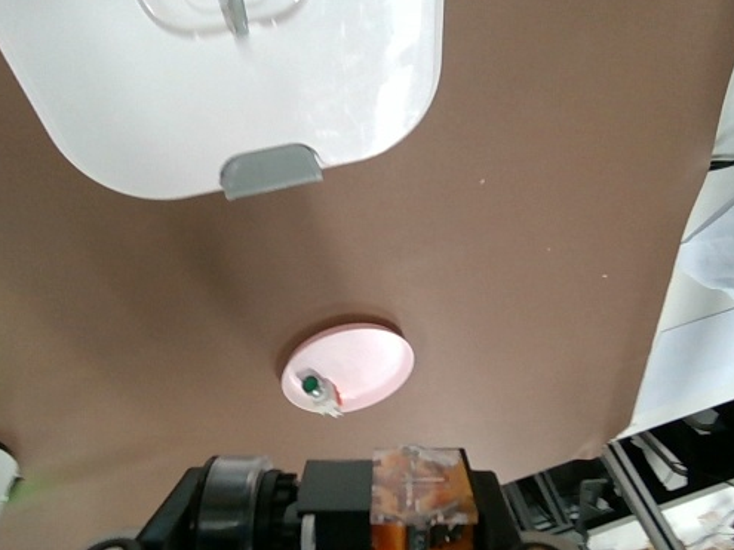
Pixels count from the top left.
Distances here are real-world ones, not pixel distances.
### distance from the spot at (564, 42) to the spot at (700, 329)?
Looks like 69.3 cm.

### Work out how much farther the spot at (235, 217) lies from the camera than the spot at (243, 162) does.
Roughly 21.2 cm.

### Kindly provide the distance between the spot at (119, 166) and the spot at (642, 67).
Straight line: 50.6 cm.

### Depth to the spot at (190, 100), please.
It's 33.5 cm away.

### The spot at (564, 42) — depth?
Somewhere near 54.0 cm.

